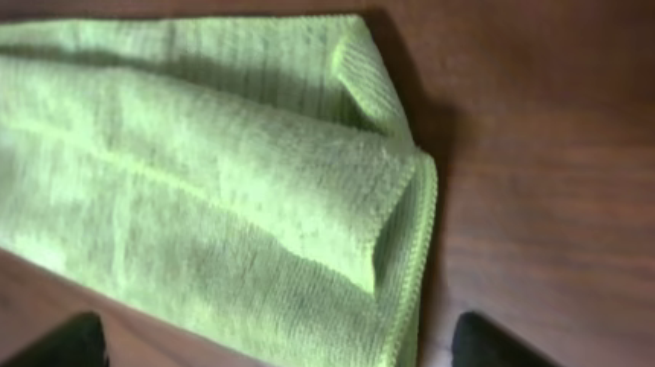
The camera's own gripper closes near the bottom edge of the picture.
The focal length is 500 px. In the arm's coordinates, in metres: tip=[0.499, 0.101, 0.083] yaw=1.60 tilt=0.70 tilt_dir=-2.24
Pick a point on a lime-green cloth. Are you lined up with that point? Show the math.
Lime-green cloth: pixel (191, 163)
Going straight down, the gripper lands at: (406, 275)
Error right in the image ≈ -0.087 m
Error up in the image ≈ 0.037 m
Image right, in the arm's axes = (cos(yaw), sin(yaw)) = (cos(1.60), sin(1.60)) = (-0.029, 1.000)
Image up, in the arm's axes = (-sin(yaw), cos(yaw)) = (-1.000, -0.029)
Move = error right × image right + error up × image up = -0.087 × (-0.029, 1.000) + 0.037 × (-1.000, -0.029) = (-0.034, -0.088) m
Target = tip + move = (0.499, 0.101) + (-0.034, -0.088) = (0.465, 0.013) m
Distance to move = √((-0.034)² + (-0.088)²) = 0.094 m
Lined up (within 0.02 m)? 0.094 ≥ 0.02, so no
